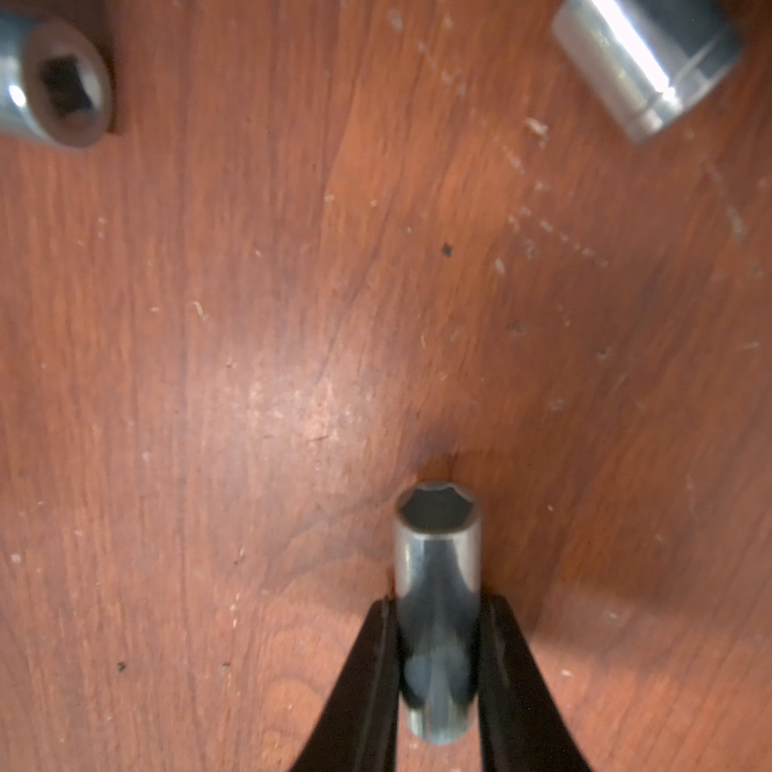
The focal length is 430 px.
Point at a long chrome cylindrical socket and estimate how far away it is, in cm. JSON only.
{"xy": [438, 510], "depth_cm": 7.8}
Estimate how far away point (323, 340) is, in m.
0.081
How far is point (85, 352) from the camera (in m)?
0.086
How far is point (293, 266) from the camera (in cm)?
7.7
